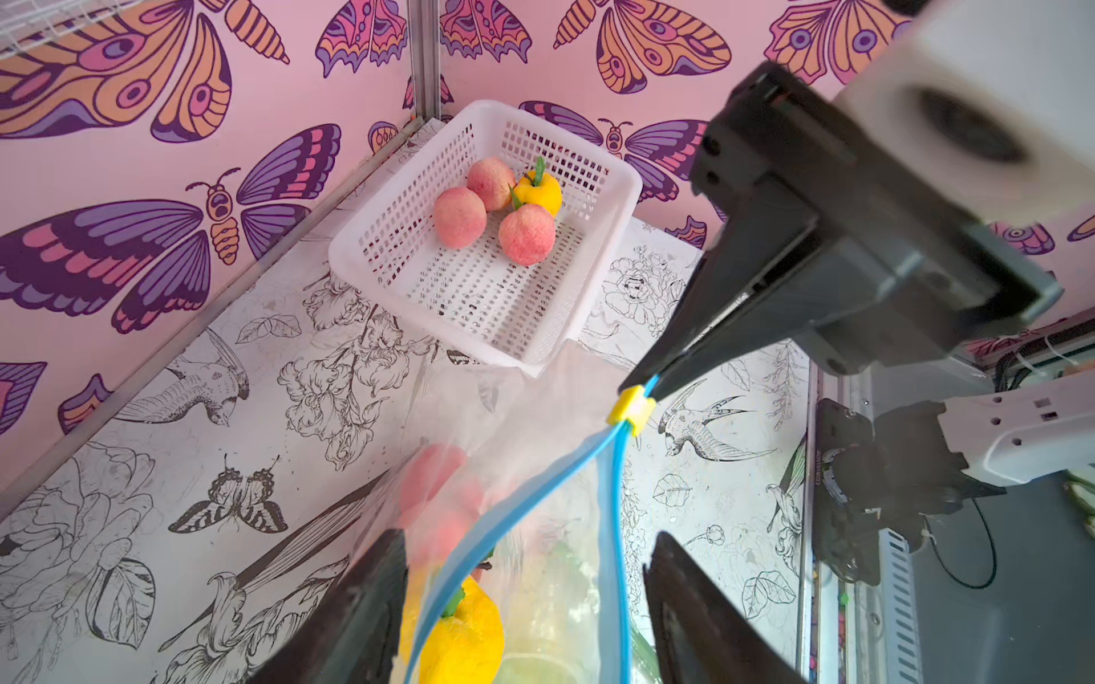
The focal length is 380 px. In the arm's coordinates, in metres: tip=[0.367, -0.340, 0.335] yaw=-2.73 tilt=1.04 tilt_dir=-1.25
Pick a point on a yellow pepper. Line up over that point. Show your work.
Yellow pepper: pixel (465, 633)
Where the gripper would land: (477, 582)
Error right in the picture ≈ -0.012 m
Error up in the picture ≈ -0.024 m
Picture right, in the arm's axes = (cos(yaw), sin(yaw)) = (cos(-2.73), sin(-2.73)) = (-0.916, -0.400)
Picture up, in the arm's axes = (-sin(yaw), cos(yaw)) = (0.400, -0.916)
Move = error right × picture right + error up × picture up = -0.012 × (-0.916, -0.400) + (-0.024) × (0.400, -0.916) = (0.001, 0.027) m
Goal = tip + move = (0.367, -0.340) + (0.001, 0.027) = (0.368, -0.313) m
Length of the move = √(0.001² + 0.027²) = 0.027 m
Already lined up (within 0.02 m)? 0.027 ≥ 0.02, so no
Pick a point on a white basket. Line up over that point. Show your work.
White basket: pixel (402, 195)
Where the gripper would land: (477, 582)
Error right in the picture ≈ -0.118 m
Error up in the picture ≈ 0.366 m
Picture right, in the arm's axes = (cos(yaw), sin(yaw)) = (cos(-2.73), sin(-2.73)) = (-0.916, -0.400)
Picture up, in the arm's axes = (-sin(yaw), cos(yaw)) = (0.400, -0.916)
Move = error right × picture right + error up × picture up = -0.118 × (-0.916, -0.400) + 0.366 × (0.400, -0.916) = (0.254, -0.288) m
Goal = tip + move = (0.367, -0.340) + (0.254, -0.288) = (0.621, -0.628) m
Length of the move = √(0.254² + (-0.288)²) = 0.384 m
Already lined up (within 0.02 m)? 0.384 ≥ 0.02, so no
